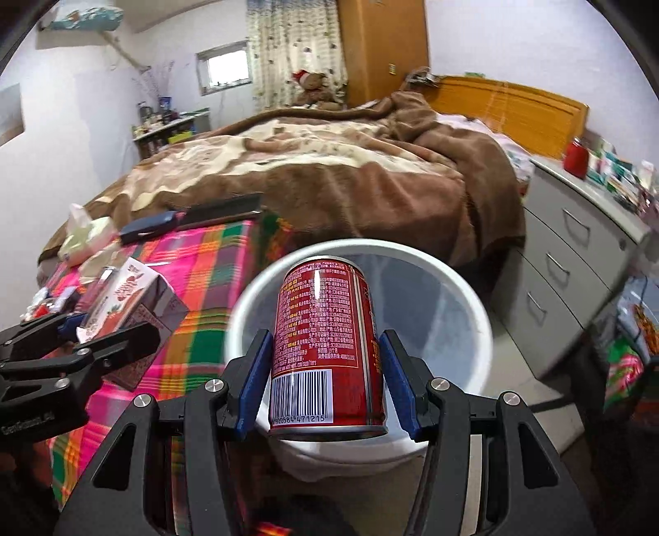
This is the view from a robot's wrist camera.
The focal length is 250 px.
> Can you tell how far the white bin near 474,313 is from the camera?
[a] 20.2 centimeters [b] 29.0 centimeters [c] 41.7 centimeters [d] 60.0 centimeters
[a] 20.2 centimeters
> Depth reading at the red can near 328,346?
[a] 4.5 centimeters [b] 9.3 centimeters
[b] 9.3 centimeters
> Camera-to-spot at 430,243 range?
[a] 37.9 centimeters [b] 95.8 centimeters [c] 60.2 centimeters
[c] 60.2 centimeters
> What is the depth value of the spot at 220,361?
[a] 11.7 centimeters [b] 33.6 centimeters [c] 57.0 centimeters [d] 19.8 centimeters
[d] 19.8 centimeters
